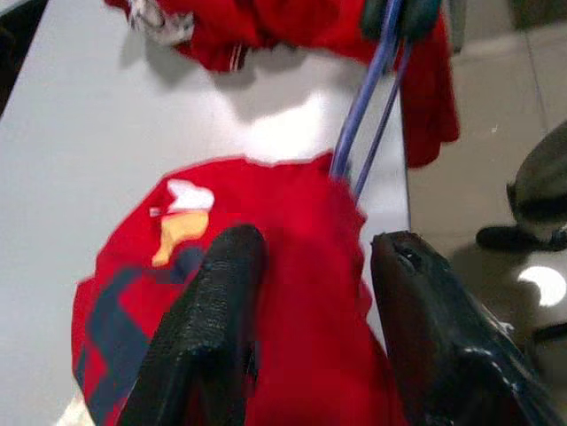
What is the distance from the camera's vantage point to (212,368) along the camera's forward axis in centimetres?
5.7

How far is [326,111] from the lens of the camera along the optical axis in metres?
0.370

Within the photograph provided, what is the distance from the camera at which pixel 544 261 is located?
86.0 centimetres

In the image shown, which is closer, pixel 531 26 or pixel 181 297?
pixel 181 297

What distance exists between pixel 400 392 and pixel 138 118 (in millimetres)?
500

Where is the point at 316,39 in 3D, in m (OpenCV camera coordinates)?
(0.034, -0.187, 0.384)

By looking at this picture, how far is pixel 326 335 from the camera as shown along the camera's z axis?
85 mm

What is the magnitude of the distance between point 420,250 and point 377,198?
24.6 centimetres

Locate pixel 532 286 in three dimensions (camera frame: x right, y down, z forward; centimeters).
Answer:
(59.9, 17.9, 85.2)

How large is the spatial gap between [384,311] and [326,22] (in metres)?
0.354

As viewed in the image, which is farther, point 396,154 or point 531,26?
point 531,26

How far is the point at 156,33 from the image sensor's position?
46.9 centimetres

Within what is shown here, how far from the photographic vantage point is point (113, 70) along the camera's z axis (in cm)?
55.1

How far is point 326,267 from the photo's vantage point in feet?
0.313

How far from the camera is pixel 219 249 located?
0.079 metres

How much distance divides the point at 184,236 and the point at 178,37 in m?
0.322

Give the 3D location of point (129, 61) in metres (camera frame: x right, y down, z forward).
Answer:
(-0.238, -0.230, 0.540)

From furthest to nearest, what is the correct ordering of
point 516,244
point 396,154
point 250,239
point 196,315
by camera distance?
point 516,244, point 396,154, point 250,239, point 196,315

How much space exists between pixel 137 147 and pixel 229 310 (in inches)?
17.97

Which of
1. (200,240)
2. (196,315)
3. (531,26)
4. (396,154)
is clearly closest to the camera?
(196,315)

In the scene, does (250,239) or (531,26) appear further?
(531,26)

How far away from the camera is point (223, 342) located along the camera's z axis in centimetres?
5.8
